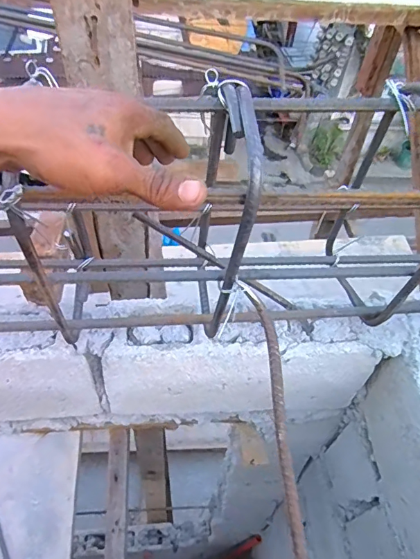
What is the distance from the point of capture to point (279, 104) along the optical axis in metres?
0.378

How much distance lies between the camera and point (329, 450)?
2.932ft

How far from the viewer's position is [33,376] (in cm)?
58.8

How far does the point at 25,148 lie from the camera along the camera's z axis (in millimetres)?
213

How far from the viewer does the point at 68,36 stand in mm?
600

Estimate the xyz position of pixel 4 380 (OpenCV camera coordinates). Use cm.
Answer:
(-27.7, 13.6, 59.0)

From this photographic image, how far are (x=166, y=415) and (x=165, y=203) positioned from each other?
1.882ft

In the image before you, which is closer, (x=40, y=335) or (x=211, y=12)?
(x=40, y=335)

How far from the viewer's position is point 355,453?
77.6 cm

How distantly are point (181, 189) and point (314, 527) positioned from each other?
1035mm

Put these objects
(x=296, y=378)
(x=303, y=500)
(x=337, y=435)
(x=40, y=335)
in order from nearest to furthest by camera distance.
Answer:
1. (x=40, y=335)
2. (x=296, y=378)
3. (x=337, y=435)
4. (x=303, y=500)

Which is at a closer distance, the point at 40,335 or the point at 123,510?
the point at 40,335

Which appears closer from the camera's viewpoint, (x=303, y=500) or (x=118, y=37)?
(x=118, y=37)

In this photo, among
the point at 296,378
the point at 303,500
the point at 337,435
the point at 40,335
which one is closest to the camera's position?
the point at 40,335

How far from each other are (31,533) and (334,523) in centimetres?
78.4

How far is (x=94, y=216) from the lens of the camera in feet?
2.726

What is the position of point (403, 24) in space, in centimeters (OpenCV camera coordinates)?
(53.4, -70.7, 120.9)

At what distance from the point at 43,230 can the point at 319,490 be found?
789 mm

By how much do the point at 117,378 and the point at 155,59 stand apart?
0.846 metres

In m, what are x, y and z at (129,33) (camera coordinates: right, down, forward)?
(-0.111, -0.341, 0.604)

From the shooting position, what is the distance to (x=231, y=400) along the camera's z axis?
0.700 m

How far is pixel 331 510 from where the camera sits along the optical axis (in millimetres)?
905

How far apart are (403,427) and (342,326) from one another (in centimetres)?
16.5
